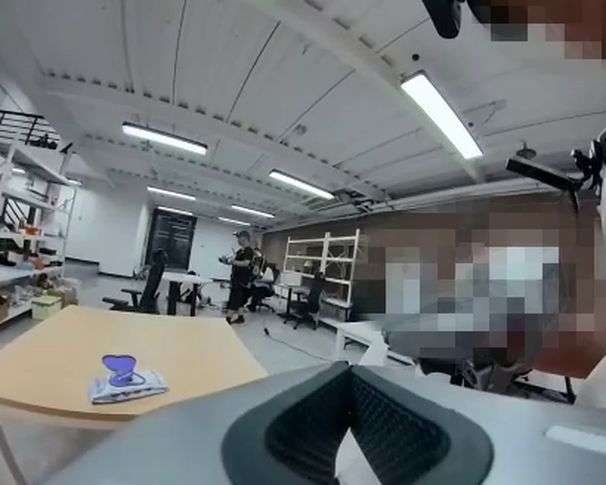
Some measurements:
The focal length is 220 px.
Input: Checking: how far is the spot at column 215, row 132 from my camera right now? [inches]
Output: ~113.2 in
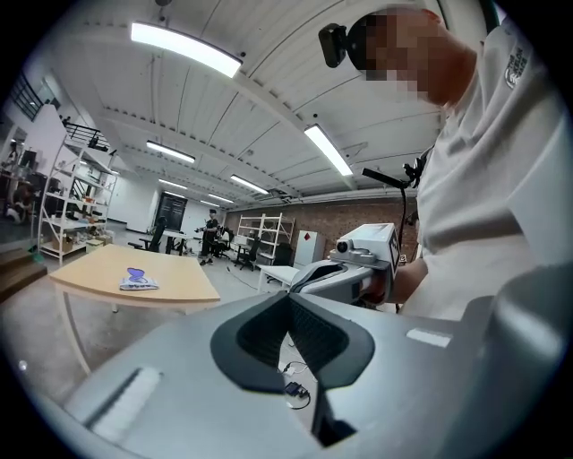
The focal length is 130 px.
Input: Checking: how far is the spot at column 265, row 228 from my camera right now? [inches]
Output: ~211.4 in
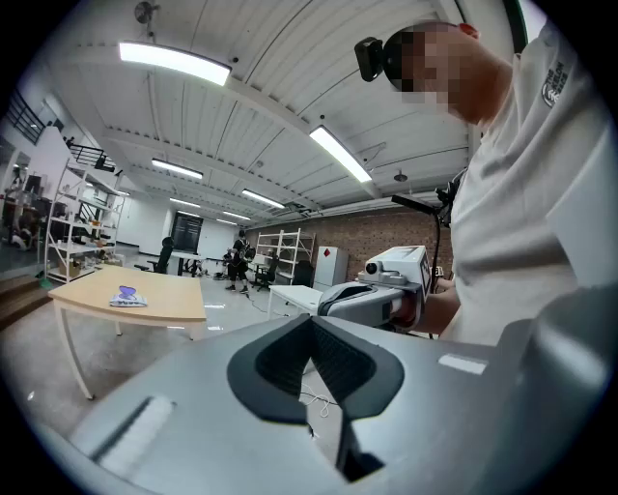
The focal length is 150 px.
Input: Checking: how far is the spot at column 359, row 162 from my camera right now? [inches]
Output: ~72.7 in
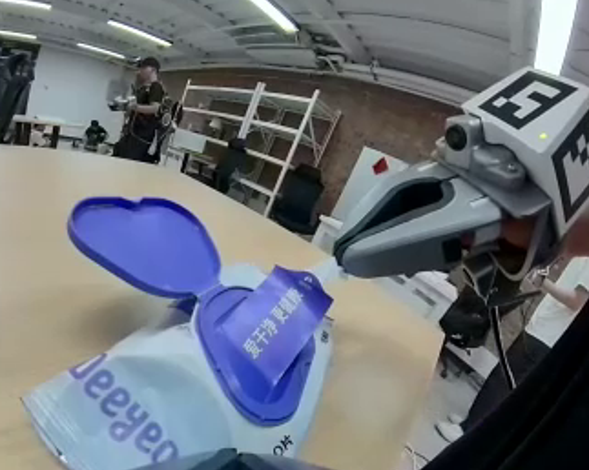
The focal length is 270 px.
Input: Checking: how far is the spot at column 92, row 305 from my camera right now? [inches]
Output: ~6.3 in
